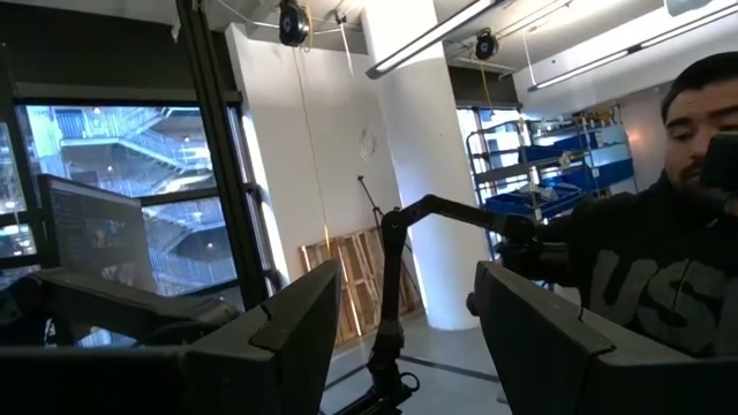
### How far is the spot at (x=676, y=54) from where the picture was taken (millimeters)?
The depth is 4273 mm.

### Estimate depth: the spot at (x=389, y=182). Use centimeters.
The depth is 382 cm.

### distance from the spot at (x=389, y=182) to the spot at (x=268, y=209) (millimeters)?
Close to 1233 mm.

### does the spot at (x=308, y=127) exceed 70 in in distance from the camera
yes

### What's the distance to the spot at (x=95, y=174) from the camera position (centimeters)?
285 cm.

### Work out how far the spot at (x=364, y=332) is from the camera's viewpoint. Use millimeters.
3581 mm, roughly.

